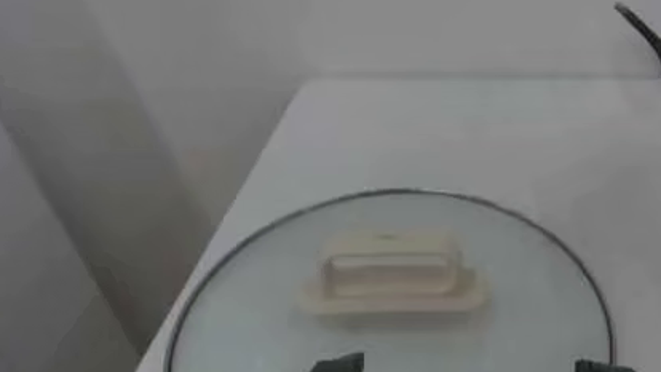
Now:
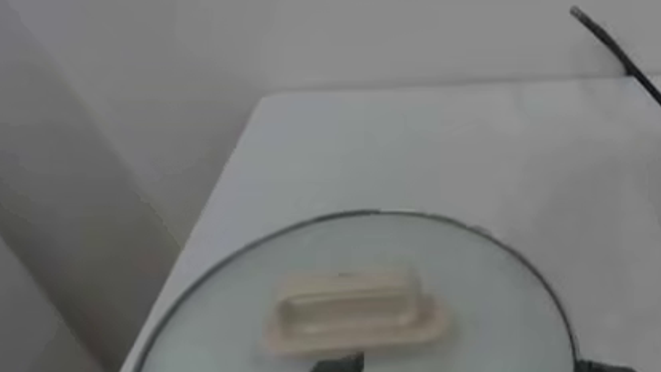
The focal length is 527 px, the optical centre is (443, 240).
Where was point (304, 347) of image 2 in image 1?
[344, 309]
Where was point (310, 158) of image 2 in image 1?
[350, 139]
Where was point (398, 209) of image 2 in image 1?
[435, 191]
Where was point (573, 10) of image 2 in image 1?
[618, 6]
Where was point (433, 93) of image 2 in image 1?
[471, 84]
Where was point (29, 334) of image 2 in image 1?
[67, 300]
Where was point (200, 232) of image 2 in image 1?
[242, 202]
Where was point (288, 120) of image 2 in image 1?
[328, 103]
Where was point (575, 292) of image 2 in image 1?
[611, 277]
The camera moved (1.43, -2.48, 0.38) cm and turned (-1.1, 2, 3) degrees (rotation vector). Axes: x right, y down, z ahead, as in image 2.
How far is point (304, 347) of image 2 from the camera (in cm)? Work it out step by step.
Same point in image 1: (344, 309)
Lens distortion: small
With the camera's turn undone = (344, 309) rotated by (1.1, -2, -3) degrees = (329, 305)
Disparity in y = 305 - 347 = -42 px
Pixels from centre = 305 - 240 = 65 px
Depth = (focal length · move down - pixels from centre · move ahead) / disparity = (527 · (-2.48) - 65 · 0.38) / (-42) = (-1306.96 - 24.7) / (-42) = -1331.66 / (-42) = 31.7 cm
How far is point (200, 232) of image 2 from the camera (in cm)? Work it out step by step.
Same point in image 1: (242, 202)
Lens distortion: small
With the camera's turn undone = (242, 202) rotated by (1.1, -2, -3) degrees = (218, 202)
Disparity in y = 202 - 232 = -30 px
Pixels from centre = 202 - 240 = -38 px
Depth = (focal length · move down - pixels from centre · move ahead) / disparity = (527 · (-2.48) - (-38) · 0.38) / (-30) = (-1306.96 - (-14.44)) / (-30) = -1292.52 / (-30) = 43.1 cm
